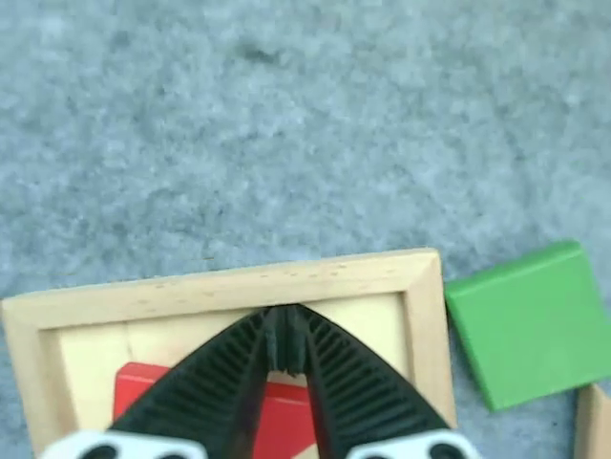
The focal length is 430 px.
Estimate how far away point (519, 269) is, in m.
0.110
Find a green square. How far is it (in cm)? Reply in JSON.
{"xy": [533, 324], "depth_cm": 11.1}
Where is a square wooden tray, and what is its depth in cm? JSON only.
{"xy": [71, 337], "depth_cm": 12.8}
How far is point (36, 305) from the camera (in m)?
0.122
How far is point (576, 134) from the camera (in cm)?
11.1
